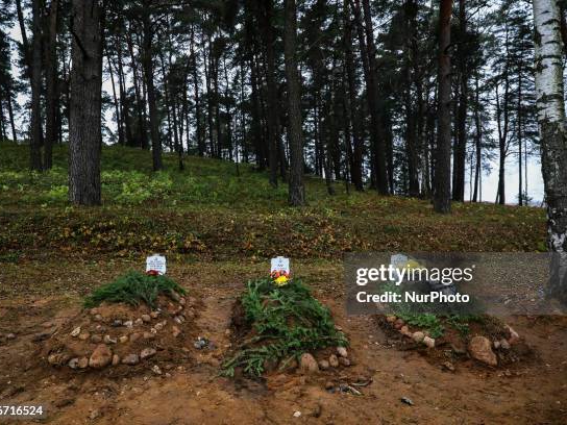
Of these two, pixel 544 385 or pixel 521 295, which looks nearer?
pixel 544 385

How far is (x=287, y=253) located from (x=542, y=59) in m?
5.90

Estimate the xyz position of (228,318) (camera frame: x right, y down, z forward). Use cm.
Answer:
(-72, 139, 487)

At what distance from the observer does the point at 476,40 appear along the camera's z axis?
15.9 m

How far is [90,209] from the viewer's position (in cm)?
956

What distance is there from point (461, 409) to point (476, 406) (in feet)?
0.52

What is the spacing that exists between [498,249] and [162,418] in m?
9.54

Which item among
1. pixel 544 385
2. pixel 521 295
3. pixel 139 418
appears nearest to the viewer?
pixel 139 418

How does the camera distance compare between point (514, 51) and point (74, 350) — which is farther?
point (514, 51)

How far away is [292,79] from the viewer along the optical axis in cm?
1213

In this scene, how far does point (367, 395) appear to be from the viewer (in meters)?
3.30

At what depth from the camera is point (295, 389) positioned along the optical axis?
3.33m

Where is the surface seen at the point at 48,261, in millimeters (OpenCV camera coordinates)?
(-4668, 984, 7388)

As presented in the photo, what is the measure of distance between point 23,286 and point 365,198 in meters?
13.0

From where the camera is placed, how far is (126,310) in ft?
13.4

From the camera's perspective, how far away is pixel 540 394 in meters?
3.32

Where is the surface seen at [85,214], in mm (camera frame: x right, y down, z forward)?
(-4880, 39, 9183)

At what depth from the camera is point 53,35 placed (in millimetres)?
16417

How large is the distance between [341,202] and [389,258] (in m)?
6.12

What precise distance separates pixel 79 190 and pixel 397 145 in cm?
3337

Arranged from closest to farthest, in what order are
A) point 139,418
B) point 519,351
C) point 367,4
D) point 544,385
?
point 139,418 < point 544,385 < point 519,351 < point 367,4

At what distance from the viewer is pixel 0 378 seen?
343 centimetres

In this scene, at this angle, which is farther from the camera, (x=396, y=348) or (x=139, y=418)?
(x=396, y=348)
